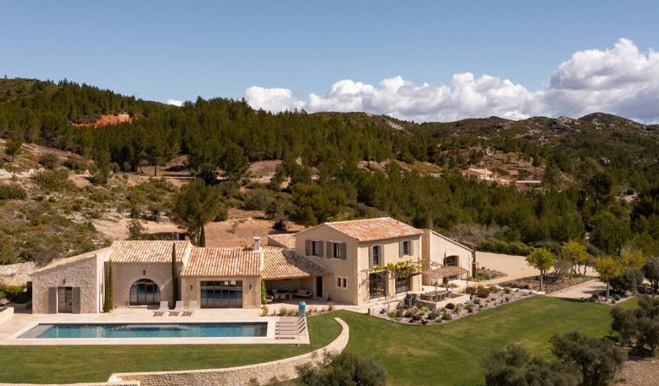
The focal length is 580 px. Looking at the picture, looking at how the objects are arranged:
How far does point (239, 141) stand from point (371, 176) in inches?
833

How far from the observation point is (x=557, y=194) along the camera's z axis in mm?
63731

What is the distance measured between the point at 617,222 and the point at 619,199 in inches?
1038

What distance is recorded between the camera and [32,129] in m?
70.3

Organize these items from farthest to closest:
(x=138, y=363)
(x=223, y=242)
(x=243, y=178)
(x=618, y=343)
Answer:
(x=243, y=178), (x=223, y=242), (x=618, y=343), (x=138, y=363)

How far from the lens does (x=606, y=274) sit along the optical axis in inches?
1326

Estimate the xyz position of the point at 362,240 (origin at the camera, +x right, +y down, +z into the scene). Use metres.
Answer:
(1.63, 2.39, 29.58)

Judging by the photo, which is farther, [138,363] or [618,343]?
[618,343]

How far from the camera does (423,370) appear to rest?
22.0 meters

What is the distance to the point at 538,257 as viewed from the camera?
3634 cm

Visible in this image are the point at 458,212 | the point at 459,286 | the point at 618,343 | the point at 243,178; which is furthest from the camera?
the point at 243,178

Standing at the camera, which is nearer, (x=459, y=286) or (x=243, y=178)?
(x=459, y=286)

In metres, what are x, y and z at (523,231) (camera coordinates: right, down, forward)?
(17.48, 3.42, 54.21)

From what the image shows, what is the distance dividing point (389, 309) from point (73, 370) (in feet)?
50.0

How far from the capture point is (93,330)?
24.5 m

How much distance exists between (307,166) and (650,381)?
53468mm

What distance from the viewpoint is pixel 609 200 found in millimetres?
69300

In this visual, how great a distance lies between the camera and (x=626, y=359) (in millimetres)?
24418

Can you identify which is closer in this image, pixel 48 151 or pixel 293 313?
pixel 293 313

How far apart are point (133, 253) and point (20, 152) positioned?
42.8 metres

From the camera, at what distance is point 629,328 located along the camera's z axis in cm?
2561

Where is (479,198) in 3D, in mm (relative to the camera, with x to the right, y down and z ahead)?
(15755, 539, 62865)

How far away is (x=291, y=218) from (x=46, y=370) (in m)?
32.7
